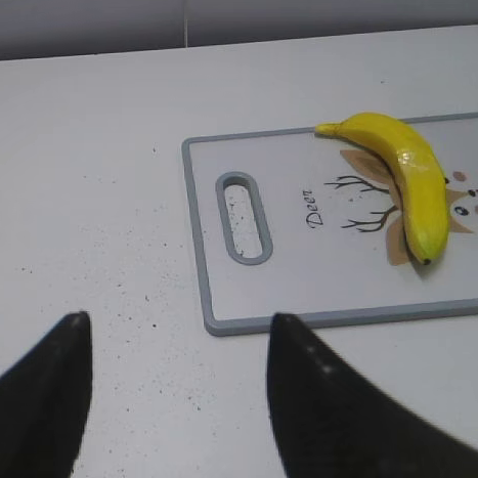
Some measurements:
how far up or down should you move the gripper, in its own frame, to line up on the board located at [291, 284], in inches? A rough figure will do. Down: 5 inches.
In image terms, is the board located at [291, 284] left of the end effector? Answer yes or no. No.
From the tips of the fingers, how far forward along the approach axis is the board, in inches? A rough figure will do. ~11 inches.
